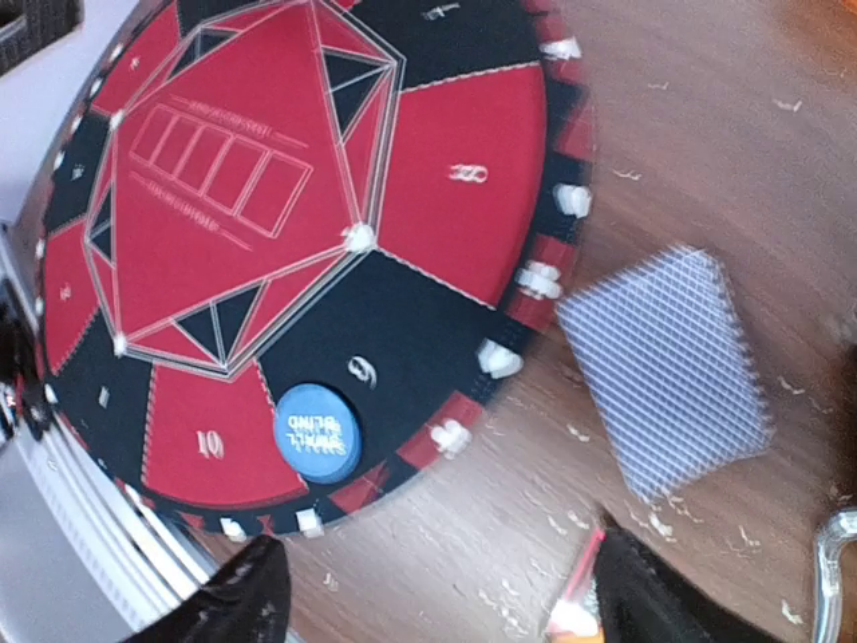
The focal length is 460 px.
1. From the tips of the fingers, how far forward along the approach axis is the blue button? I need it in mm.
118 millimetres
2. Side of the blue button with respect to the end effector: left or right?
Left
